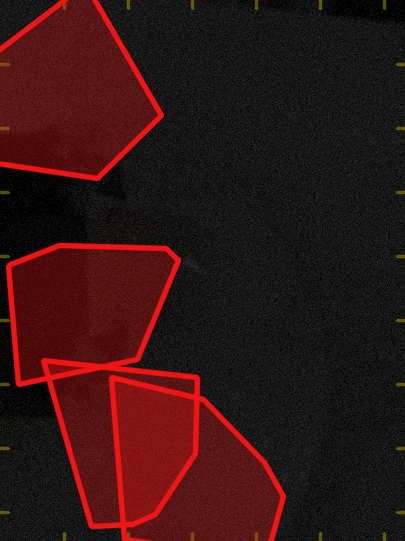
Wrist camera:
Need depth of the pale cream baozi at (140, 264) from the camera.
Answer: 9.9 inches from the camera.
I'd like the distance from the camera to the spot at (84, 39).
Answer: Maybe 10.1 inches.
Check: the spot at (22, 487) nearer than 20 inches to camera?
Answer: yes
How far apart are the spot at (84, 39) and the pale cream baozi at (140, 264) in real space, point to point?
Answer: approx 6.8 inches
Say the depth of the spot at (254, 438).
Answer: Looks like 10.0 inches.
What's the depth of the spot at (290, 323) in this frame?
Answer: Roughly 9.6 inches.
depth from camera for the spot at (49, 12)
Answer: That's 10.1 inches.
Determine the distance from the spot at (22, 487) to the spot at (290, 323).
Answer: 8.6 inches
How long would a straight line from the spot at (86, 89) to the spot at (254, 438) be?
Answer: About 10.8 inches apart.
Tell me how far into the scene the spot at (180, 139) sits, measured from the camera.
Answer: About 10.3 inches.
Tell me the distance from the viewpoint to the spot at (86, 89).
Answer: It's about 10.1 inches away.
